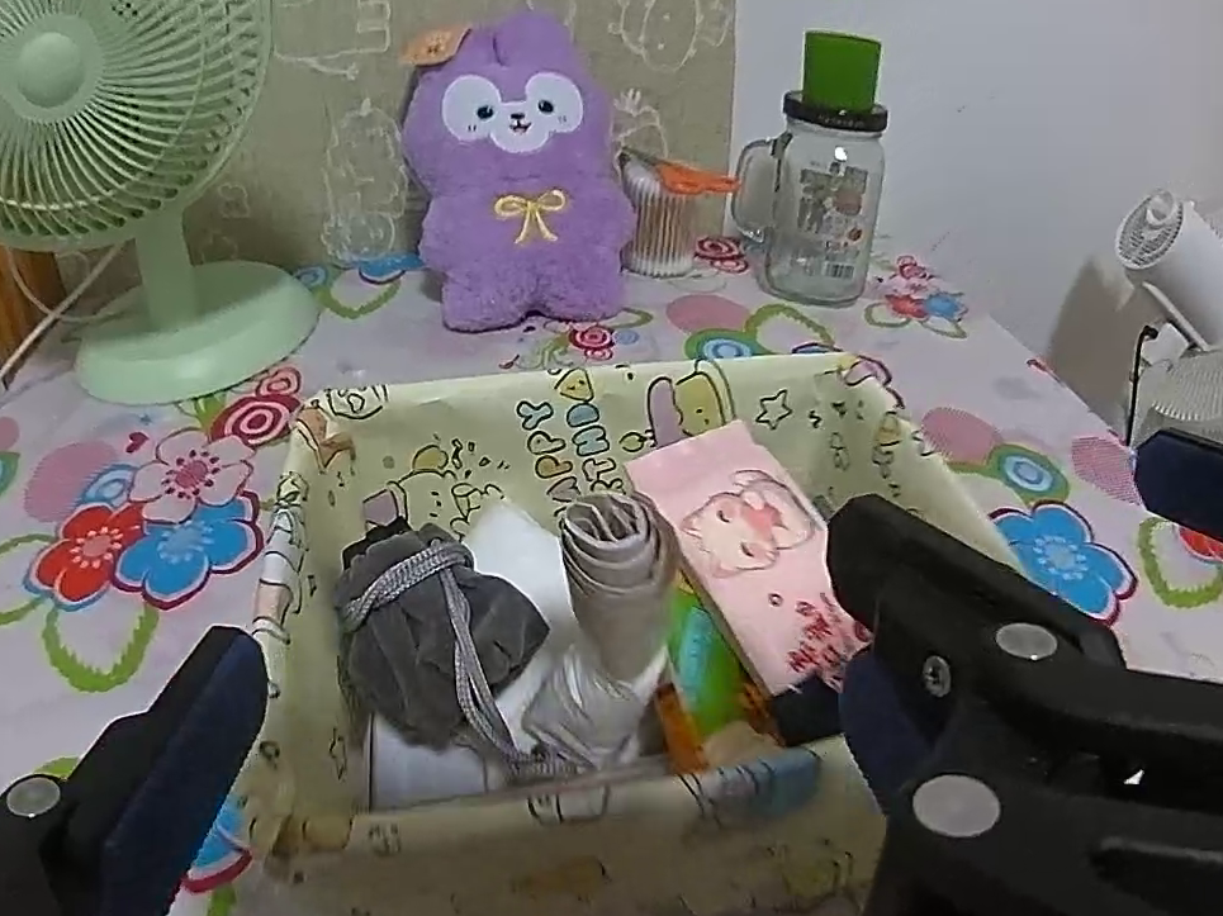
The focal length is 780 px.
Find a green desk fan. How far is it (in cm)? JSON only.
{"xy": [72, 48], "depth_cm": 27.5}
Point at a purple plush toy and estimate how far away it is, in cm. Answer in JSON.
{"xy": [510, 123], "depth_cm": 46.8}
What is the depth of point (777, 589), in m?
0.18
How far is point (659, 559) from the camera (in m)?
0.15
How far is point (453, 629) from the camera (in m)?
0.20
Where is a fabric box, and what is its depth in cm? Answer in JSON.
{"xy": [537, 867], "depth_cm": 13.0}
